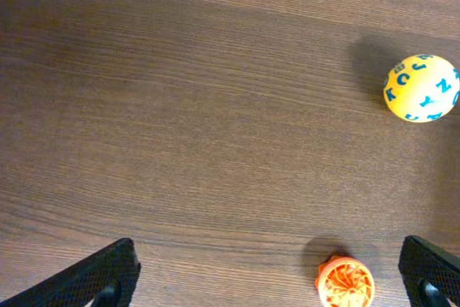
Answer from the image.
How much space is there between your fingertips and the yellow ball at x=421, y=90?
roughly 8.7 inches
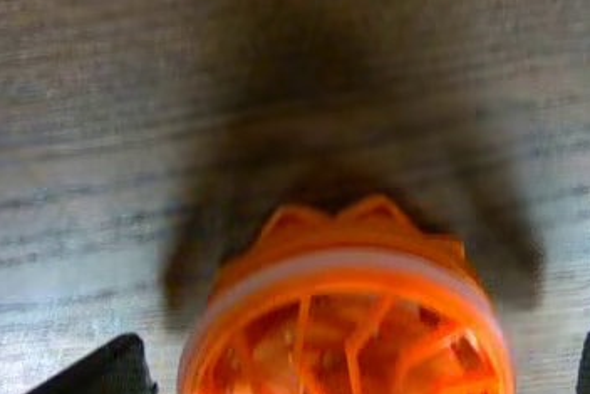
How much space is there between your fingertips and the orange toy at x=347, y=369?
roughly 0.9 inches
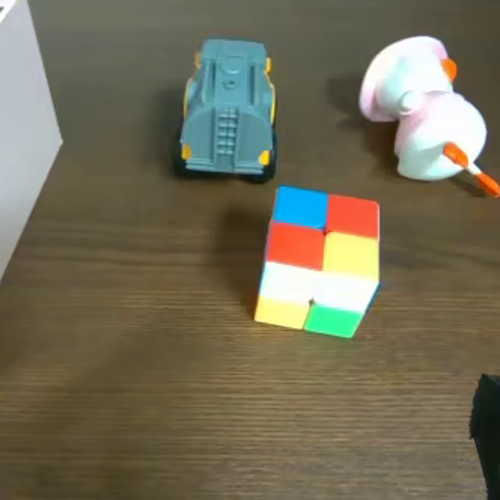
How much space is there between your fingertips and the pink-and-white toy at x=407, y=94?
roughly 11.3 inches
